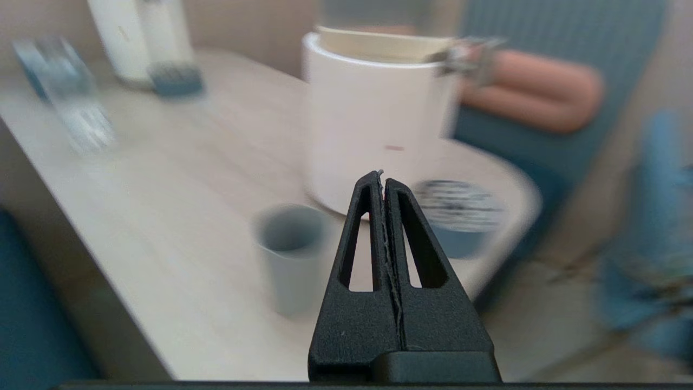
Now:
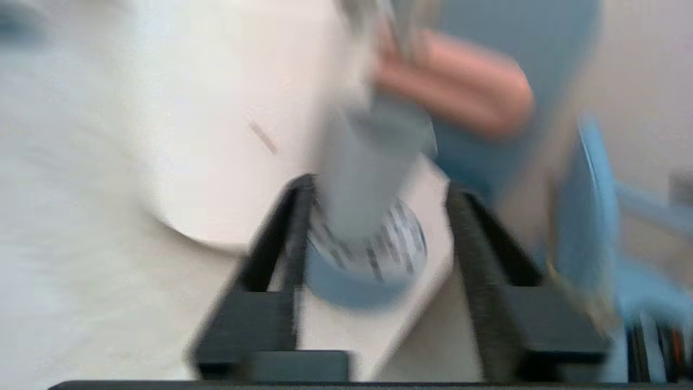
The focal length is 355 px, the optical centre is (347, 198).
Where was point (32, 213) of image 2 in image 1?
[262, 209]
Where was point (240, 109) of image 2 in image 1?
[394, 140]
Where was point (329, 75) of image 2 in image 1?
[445, 115]
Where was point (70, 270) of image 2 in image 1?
hidden
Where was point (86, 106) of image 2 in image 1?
[267, 143]
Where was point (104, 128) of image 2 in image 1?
[282, 157]
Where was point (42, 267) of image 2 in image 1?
hidden
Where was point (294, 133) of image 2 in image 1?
[424, 152]
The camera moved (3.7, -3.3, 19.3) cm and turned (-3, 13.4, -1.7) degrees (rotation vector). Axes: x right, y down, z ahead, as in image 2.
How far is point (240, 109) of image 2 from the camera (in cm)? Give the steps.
In image 1: (394, 140)
Lens distortion: small
Without the rotation = (394, 140) rotated by (3, -13.4, 1.7) degrees = (313, 121)
Parallax in x = 313 − 240 = 73 px
Pixels from centre = 313 − 347 = -34 px
Depth = (focal length × move right − pixels from centre × move ahead) ÷ parallax = (355 × 3.7 − (-34) × 19.3) ÷ 73 = (1313.5 − (-656.2)) ÷ 73 = 1969.7 ÷ 73 = 27.0 cm
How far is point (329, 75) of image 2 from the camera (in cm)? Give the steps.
In image 1: (445, 115)
Lens distortion: small
Without the rotation = (445, 115) rotated by (3, -13.4, 1.7) degrees = (363, 100)
Parallax in x = 363 − 329 = 34 px
Pixels from centre = 363 − 347 = 16 px
Depth = (focal length × move right − pixels from centre × move ahead) ÷ parallax = (355 × 3.7 − 16 × 19.3) ÷ 34 = (1313.5 − 308.8) ÷ 34 = 1004.7 ÷ 34 = 29.6 cm
